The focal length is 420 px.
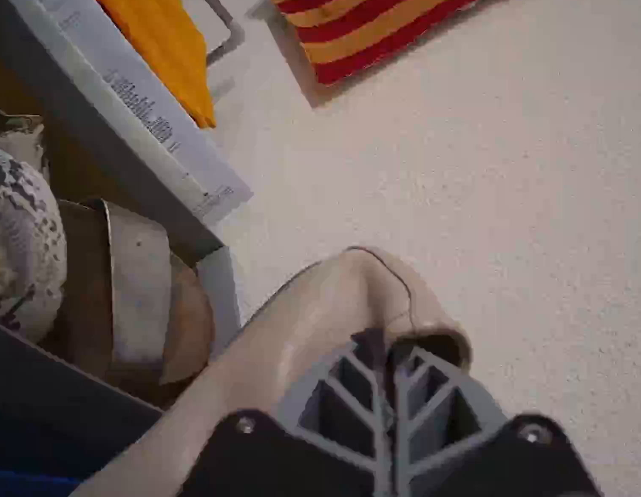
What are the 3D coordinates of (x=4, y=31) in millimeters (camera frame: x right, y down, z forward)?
(-170, -111, 197)

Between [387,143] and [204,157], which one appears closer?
[204,157]

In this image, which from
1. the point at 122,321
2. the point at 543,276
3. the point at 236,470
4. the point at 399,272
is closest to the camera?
the point at 236,470

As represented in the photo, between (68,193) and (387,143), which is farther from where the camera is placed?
(387,143)

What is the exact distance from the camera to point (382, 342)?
11.8 cm

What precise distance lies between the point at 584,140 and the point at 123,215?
0.336 metres

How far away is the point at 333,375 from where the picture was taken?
101mm

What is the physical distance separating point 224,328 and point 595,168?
0.987 feet

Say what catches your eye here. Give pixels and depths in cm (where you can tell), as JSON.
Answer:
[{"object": "snakeskin-print strap", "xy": [19, 242], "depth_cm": 13.9}, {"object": "beige ballet flat", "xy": [262, 378]}]

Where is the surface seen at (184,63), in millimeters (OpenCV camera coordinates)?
(-127, -169, 377)

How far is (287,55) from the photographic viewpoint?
1.787ft

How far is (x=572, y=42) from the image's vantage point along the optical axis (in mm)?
349

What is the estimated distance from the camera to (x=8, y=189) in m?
0.140

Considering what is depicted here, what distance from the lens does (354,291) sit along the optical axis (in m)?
0.134

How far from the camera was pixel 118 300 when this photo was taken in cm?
19.9

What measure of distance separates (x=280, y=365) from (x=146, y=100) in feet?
0.734

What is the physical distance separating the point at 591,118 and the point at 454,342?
0.984 feet

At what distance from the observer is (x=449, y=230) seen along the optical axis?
328 mm
